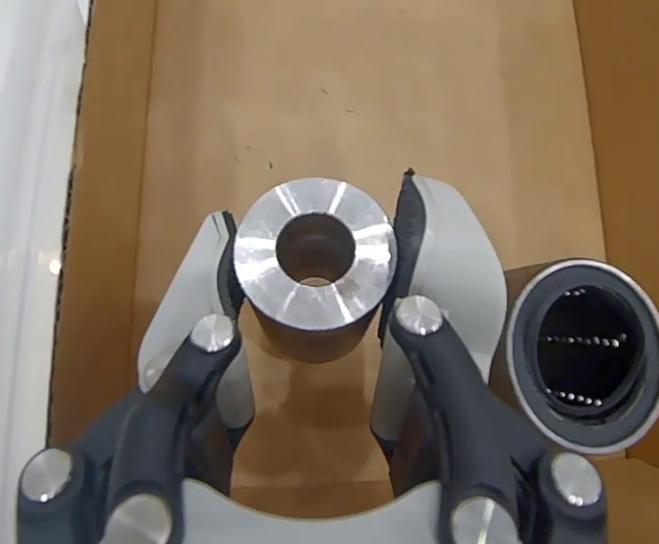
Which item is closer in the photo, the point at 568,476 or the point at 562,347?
the point at 568,476

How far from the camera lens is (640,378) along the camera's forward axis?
128mm

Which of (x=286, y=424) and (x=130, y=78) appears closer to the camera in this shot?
(x=130, y=78)

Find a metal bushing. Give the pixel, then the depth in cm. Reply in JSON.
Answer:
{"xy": [272, 291], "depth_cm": 10.3}

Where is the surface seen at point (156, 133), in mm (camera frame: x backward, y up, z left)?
(-177, 55, 70)

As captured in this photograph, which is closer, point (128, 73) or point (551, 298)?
point (551, 298)

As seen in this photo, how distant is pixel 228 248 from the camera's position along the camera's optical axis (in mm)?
108

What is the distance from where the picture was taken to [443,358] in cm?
8.3

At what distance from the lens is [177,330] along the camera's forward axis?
9.5 cm

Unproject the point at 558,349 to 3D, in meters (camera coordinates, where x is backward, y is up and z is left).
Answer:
(-0.146, -0.025, -0.071)

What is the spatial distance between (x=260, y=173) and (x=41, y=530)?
0.139m

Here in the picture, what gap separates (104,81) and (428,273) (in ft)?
0.344

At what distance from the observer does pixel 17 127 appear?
82 mm

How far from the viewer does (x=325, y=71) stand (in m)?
0.190

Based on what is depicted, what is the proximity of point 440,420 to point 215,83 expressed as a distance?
0.527ft

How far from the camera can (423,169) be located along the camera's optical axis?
19.4 cm

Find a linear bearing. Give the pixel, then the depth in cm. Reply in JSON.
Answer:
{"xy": [583, 351], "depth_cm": 14.3}

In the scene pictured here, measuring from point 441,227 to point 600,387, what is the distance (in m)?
0.077

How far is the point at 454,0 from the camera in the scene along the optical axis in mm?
202
